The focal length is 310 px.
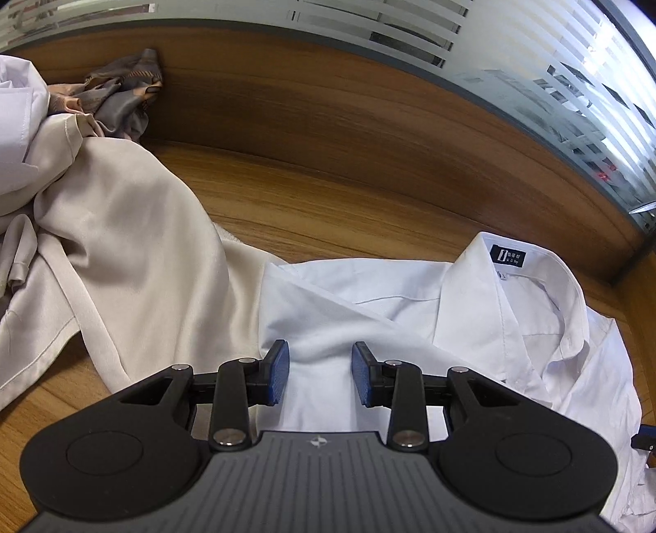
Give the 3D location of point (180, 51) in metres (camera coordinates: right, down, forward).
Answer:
(-0.134, -0.202, 0.202)

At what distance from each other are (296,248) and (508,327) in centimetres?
16.8

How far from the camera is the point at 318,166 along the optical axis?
300 millimetres

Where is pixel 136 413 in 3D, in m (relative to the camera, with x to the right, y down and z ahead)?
(-0.049, 0.037, 0.061)

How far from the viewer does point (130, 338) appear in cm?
13.9

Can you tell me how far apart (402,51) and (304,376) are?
0.878 ft

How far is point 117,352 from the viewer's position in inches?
5.09

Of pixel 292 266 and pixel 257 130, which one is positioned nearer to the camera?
pixel 292 266

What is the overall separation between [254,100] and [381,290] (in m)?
0.203

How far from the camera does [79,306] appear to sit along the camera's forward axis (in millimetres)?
127

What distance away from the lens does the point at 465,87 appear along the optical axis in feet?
0.757

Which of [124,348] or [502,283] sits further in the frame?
[502,283]

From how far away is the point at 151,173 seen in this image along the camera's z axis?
0.173 metres

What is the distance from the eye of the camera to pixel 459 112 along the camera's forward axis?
24.4 centimetres

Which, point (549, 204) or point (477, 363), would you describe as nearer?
point (477, 363)

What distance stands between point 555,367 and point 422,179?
0.229m

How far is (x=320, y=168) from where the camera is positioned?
0.301 meters
